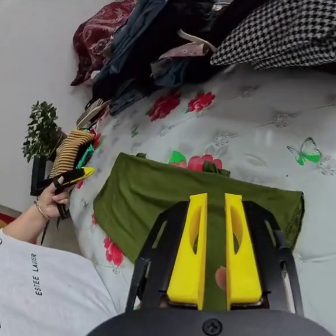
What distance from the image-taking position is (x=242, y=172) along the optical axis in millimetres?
239

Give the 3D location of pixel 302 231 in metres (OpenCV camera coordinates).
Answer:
(0.159, 0.070, 0.142)

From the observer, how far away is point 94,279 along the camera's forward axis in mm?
337

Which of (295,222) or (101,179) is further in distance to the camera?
(101,179)

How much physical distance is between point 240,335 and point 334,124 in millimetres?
298

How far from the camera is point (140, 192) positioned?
35.8cm

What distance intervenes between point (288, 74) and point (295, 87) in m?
0.051

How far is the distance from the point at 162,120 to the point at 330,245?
482 millimetres

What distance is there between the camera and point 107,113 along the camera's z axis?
0.988m

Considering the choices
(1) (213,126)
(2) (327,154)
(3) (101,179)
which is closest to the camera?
(2) (327,154)

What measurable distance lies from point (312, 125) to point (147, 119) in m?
0.479

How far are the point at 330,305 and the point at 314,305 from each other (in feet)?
0.069

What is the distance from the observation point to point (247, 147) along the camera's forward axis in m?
0.255

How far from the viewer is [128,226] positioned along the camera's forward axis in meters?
0.356

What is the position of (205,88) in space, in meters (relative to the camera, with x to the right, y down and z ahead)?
(0.093, -0.221, 0.430)

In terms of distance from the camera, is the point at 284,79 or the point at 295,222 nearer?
the point at 295,222

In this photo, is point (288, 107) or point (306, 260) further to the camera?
point (288, 107)

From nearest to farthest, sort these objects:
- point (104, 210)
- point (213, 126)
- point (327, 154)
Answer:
point (327, 154)
point (213, 126)
point (104, 210)

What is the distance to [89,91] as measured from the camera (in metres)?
1.390

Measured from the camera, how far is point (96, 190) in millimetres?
588

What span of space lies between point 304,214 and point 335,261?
0.071 metres

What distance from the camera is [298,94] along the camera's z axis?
0.768 ft

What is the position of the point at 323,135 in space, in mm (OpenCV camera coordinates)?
(224, -62, 175)
